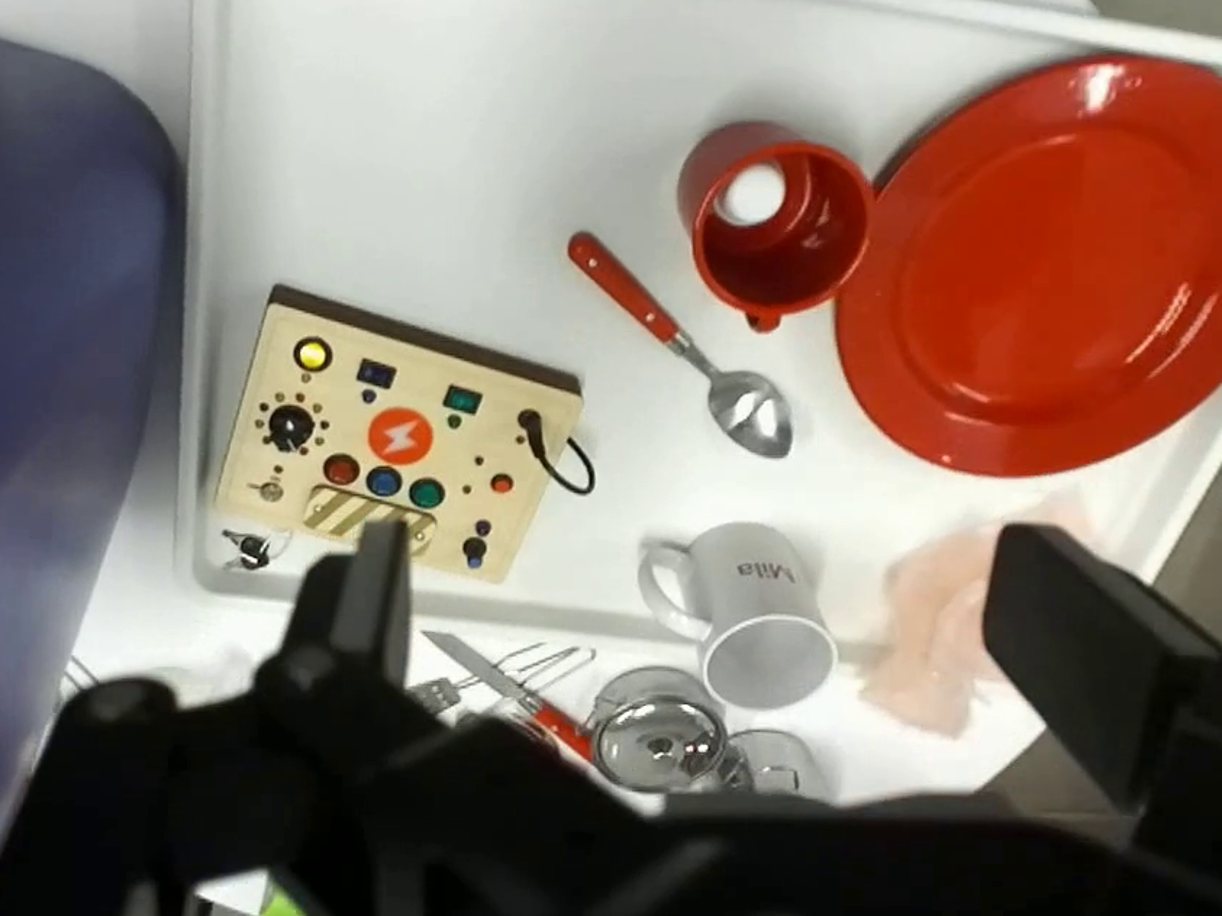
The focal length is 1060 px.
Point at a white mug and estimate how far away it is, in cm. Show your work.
Pixel: (747, 610)
Endpoints: (703, 534), (776, 708)
Apparent size = sqrt((776 - 703)^2 + (708 - 534)^2) = 189 px
Real size ≈ 12.0 cm
Depth = focal length * real size / apparent size = 1060 * 12.0 / 189 = 67.3 cm
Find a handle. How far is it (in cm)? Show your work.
Pixel: (592, 258)
Endpoints: (571, 236), (673, 338)
Apparent size = sqrt((673 - 571)^2 + (338 - 236)^2) = 144 px
Real size ≈ 8.7 cm
Depth = focal length * real size / apparent size = 1060 * 8.7 / 144 = 64.0 cm
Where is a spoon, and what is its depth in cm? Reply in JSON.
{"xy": [747, 403], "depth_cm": 65.9}
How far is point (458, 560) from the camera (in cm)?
69.4
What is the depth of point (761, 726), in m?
0.813
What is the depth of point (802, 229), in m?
0.576
